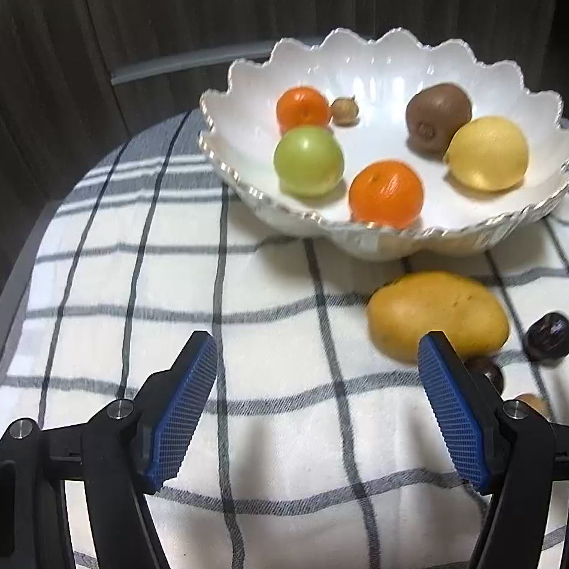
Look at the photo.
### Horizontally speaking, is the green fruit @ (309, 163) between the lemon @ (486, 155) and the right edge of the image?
no

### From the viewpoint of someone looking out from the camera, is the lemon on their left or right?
right

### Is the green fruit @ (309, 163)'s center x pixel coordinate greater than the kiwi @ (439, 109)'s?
no

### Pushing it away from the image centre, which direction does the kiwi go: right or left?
right

